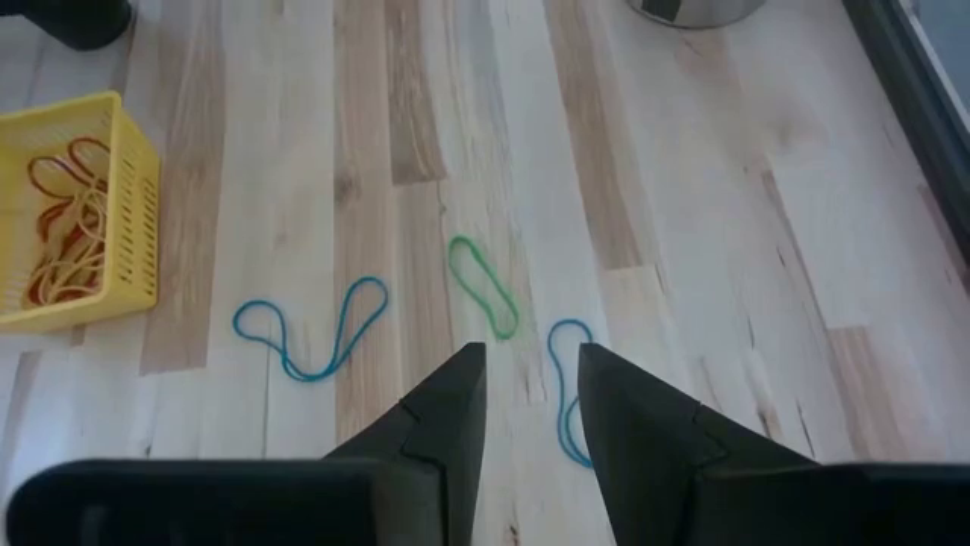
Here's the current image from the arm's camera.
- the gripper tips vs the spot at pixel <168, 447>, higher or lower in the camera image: higher
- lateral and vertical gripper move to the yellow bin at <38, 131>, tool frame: left by 32 cm / up by 3 cm
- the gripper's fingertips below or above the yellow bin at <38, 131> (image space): below
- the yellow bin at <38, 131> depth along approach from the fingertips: 26 cm
